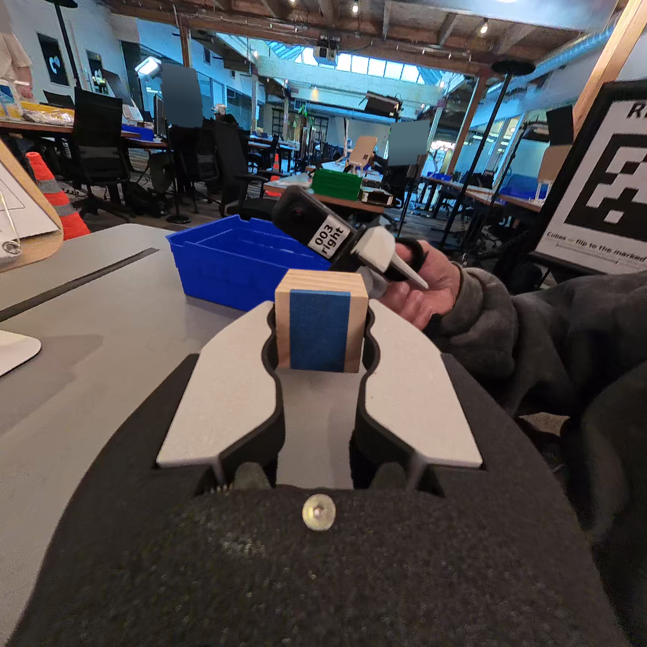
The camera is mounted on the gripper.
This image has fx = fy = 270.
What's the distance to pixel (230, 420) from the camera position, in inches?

2.8in

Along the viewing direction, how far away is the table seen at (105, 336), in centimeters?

36.0cm

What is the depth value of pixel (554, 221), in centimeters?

56.2cm

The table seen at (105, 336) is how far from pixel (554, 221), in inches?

32.6in

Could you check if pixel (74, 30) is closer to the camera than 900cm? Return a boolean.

true

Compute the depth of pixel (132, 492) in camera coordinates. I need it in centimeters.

5.5cm

